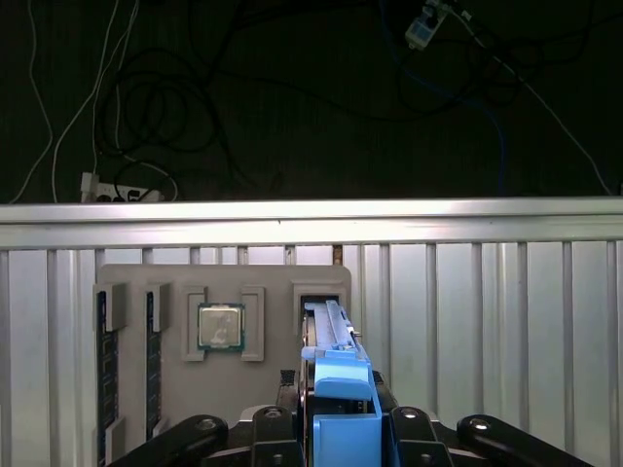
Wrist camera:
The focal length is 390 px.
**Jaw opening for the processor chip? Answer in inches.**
The processor chip: about 1.4 inches.

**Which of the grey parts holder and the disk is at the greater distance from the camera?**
The grey parts holder.

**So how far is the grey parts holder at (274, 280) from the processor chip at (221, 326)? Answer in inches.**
Around 2.2 inches.

